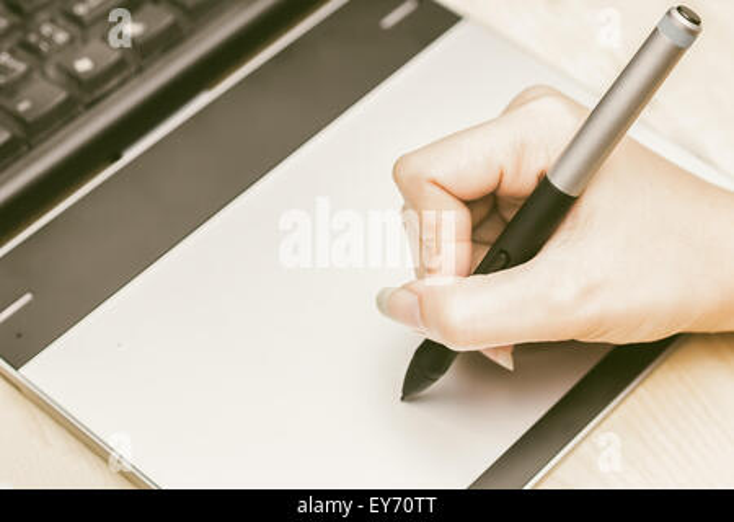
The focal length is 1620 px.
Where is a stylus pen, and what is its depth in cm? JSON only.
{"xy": [573, 168], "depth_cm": 43.0}
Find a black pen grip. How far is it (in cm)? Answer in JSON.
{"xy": [495, 261], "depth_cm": 44.4}
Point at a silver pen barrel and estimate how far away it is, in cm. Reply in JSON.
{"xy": [625, 100], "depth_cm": 41.0}
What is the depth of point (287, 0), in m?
0.531
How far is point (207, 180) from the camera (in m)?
0.501
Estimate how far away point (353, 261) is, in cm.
48.3
